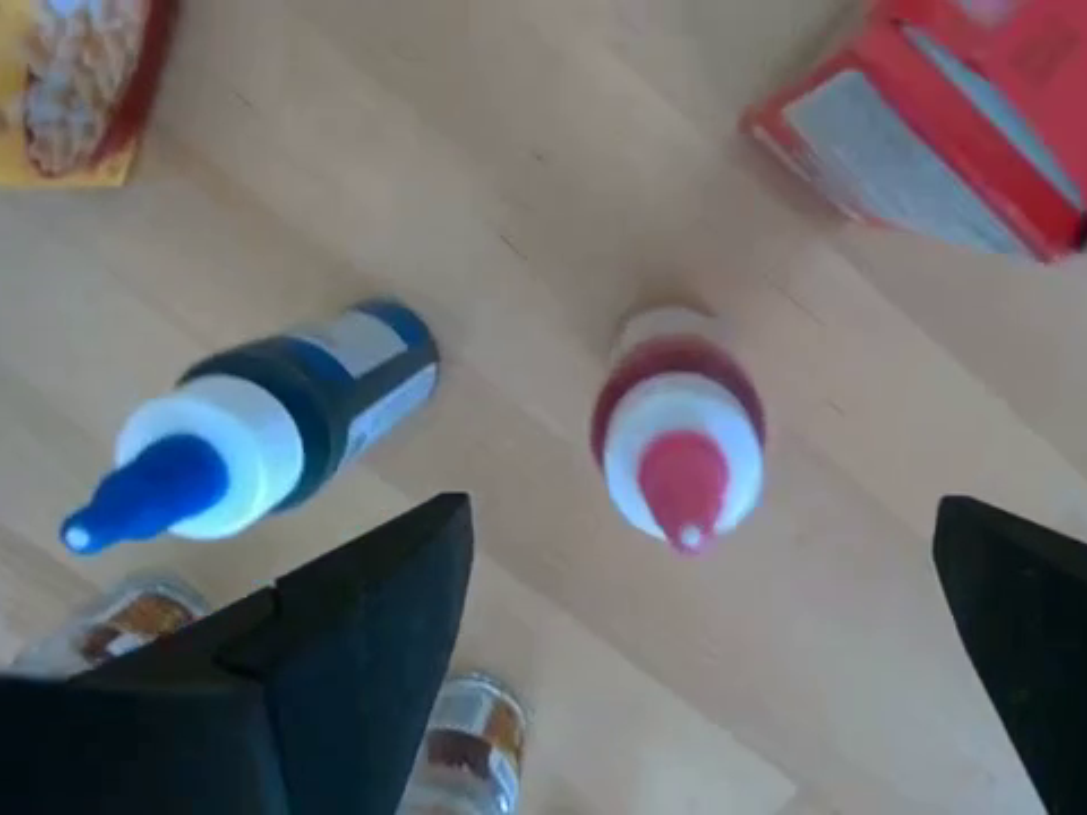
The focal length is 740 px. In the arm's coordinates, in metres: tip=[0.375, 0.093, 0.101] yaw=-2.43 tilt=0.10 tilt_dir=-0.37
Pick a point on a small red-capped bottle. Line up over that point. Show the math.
Small red-capped bottle: at (680, 453)
Going straight down, the gripper lands at: (710, 503)
Gap right in the picture ≈ -0.005 m
Gap up in the picture ≈ 0.007 m
Picture right, in the arm's axes = (cos(yaw), sin(yaw)) = (cos(-2.43), sin(-2.43)) = (-0.757, -0.653)
Picture up, in the arm's axes = (-sin(yaw), cos(yaw)) = (0.653, -0.757)
Move = gap right × picture right + gap up × picture up = -0.005 × (-0.757, -0.653) + 0.007 × (0.653, -0.757) = (0.008, -0.002) m
New position = tip + move = (0.375, 0.093) + (0.008, -0.002) = (0.383, 0.091) m
Distance to move = √(0.008² + (-0.002)²) = 0.008 m
Lined up to begin with (within 0.02 m)? 0.008 < 0.02, so yes
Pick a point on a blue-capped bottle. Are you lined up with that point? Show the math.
Blue-capped bottle: at (261, 442)
Going straight down, the gripper lands at: (710, 503)
Gap right in the picture ≈ -0.078 m
Gap up in the picture ≈ 0.006 m
Picture right, in the arm's axes = (cos(yaw), sin(yaw)) = (cos(-2.43), sin(-2.43)) = (-0.757, -0.653)
Picture up, in the arm's axes = (-sin(yaw), cos(yaw)) = (0.653, -0.757)
Move = gap right × picture right + gap up × picture up = -0.078 × (-0.757, -0.653) + 0.006 × (0.653, -0.757) = (0.063, 0.046) m
New position = tip + move = (0.375, 0.093) + (0.063, 0.046) = (0.438, 0.139) m
Distance to move = √(0.063² + 0.046²) = 0.078 m
Lined up (within 0.02 m)? 0.078 ≥ 0.02, so no
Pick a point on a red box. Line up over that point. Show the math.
Red box: at (1031, 114)
Going straight down, the gripper lands at: (710, 503)
Gap right in the picture ≈ 0.034 m
Gap up in the picture ≈ 0.056 m
Picture right, in the arm's axes = (cos(yaw), sin(yaw)) = (cos(-2.43), sin(-2.43)) = (-0.757, -0.653)
Picture up, in the arm's axes = (-sin(yaw), cos(yaw)) = (0.653, -0.757)
Move = gap right × picture right + gap up × picture up = 0.034 × (-0.757, -0.653) + 0.056 × (0.653, -0.757) = (0.011, -0.065) m
New position = tip + move = (0.375, 0.093) + (0.011, -0.065) = (0.386, 0.028) m
Distance to move = √(0.011² + (-0.065)²) = 0.066 m
Lined up to begin with (within 0.02 m)? 0.066 ≥ 0.02, so no
